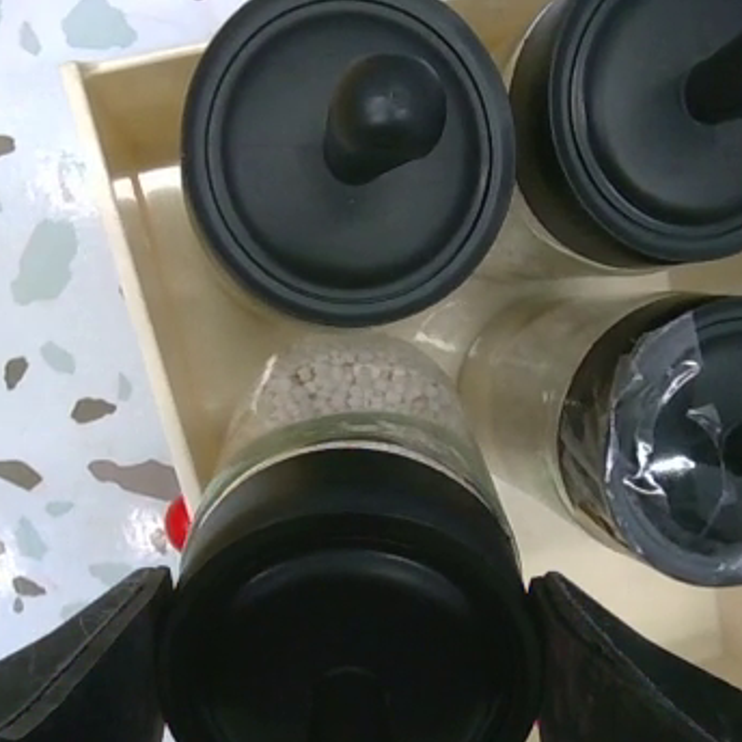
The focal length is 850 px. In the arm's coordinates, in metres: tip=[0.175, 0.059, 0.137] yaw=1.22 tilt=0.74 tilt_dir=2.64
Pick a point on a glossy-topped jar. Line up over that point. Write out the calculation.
Glossy-topped jar: at (350, 661)
Spot straight below the gripper: (352, 594)
Offset right in the image ≈ -0.004 m
Offset up in the image ≈ -0.001 m
Image right, in the arm's axes = (cos(yaw), sin(yaw)) = (cos(1.22), sin(1.22)) = (0.344, 0.939)
Image up, in the arm's axes = (-sin(yaw), cos(yaw)) = (-0.939, 0.344)
Move = offset right · image right + offset up · image up = -0.004 · (0.344, 0.939) + (-0.001) · (-0.939, 0.344) = (0.000, -0.004) m
Target = tip + move = (0.175, 0.059) + (0.000, -0.004) = (0.175, 0.055) m
Distance to move = √(0.000² + (-0.004)²) = 0.004 m
Already lined up (within 0.02 m)? 0.004 < 0.02, so yes
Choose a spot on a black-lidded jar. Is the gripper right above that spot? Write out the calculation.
Black-lidded jar: at (350, 139)
Spot straight below the gripper: (352, 594)
Offset right in the image ≈ -0.002 m
Offset up in the image ≈ 0.073 m
Image right, in the arm's axes = (cos(yaw), sin(yaw)) = (cos(1.22), sin(1.22)) = (0.344, 0.939)
Image up, in the arm's axes = (-sin(yaw), cos(yaw)) = (-0.939, 0.344)
Move = offset right · image right + offset up · image up = -0.002 · (0.344, 0.939) + 0.073 · (-0.939, 0.344) = (-0.069, 0.023) m
Target = tip + move = (0.175, 0.059) + (-0.069, 0.023) = (0.106, 0.082) m
Distance to move = √((-0.069)² + 0.023²) = 0.073 m
Lined up (within 0.02 m)? 0.073 ≥ 0.02, so no
